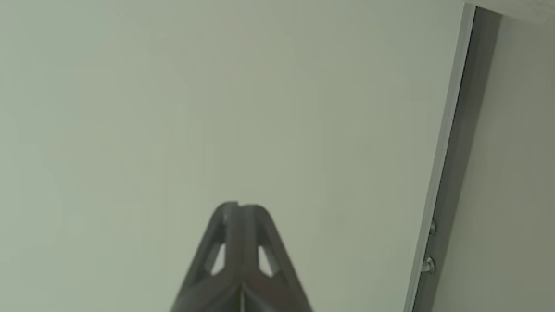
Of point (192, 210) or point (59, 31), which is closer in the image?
point (59, 31)

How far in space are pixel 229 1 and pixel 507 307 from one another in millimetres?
697

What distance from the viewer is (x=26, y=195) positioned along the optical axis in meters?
0.78

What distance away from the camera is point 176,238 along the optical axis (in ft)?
2.85

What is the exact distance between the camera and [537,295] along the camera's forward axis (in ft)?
2.45

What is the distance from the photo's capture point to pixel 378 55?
780 millimetres

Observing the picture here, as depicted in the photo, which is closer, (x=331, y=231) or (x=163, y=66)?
(x=163, y=66)

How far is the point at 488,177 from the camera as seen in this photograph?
33.93 inches

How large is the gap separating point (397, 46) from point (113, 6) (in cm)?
45.7

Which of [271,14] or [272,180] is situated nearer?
[271,14]

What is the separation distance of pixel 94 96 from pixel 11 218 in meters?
0.30

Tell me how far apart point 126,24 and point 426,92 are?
1.689 feet

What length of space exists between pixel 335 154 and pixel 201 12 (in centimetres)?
34.3

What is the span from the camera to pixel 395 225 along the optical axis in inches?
36.90

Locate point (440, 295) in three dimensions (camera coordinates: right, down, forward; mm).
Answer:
(359, 313, 1044)

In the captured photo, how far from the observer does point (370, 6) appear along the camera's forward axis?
0.74 meters

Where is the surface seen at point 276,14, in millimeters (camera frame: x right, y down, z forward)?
(-4, -221, 726)

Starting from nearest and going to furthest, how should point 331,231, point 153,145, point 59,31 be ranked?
1. point 59,31
2. point 153,145
3. point 331,231

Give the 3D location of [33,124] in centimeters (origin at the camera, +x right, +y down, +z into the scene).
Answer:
(-41.5, -5.4, 73.2)

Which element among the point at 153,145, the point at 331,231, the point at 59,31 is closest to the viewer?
the point at 59,31

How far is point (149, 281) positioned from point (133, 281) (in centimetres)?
3.2

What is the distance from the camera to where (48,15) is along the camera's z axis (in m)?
0.67

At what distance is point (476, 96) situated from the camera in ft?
2.91
